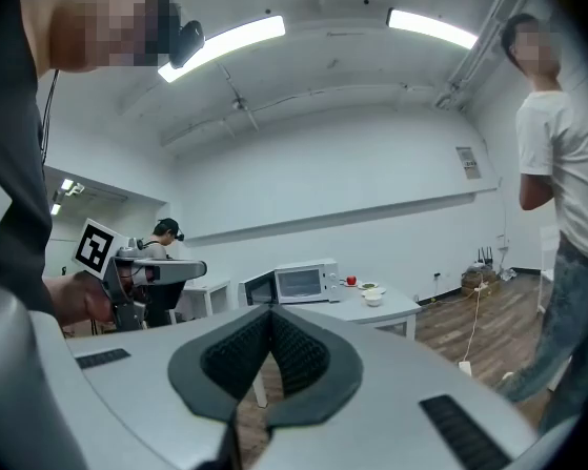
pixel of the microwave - (298, 283)
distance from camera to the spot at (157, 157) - 189 centimetres.
